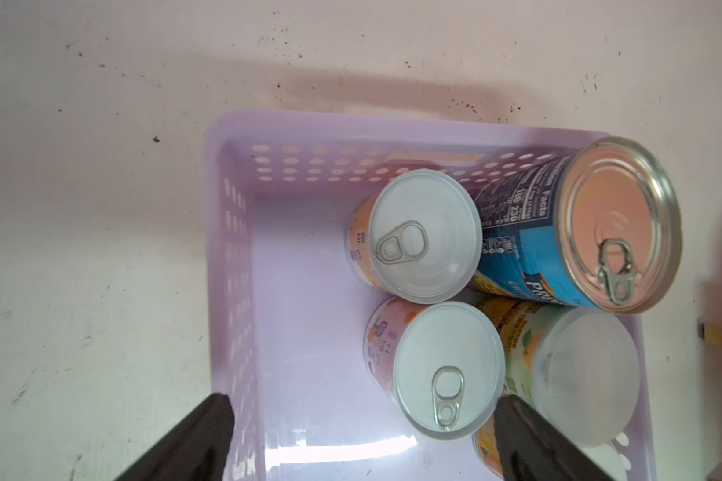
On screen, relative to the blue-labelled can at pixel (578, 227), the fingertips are lower.
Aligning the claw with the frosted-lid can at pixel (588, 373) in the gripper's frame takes 0.131m right and 0.052m down.
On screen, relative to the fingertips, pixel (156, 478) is lower.
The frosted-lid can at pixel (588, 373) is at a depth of 0.171m.
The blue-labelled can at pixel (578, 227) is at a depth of 0.145m.
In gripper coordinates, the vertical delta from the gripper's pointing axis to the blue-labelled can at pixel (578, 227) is 0.030m up.
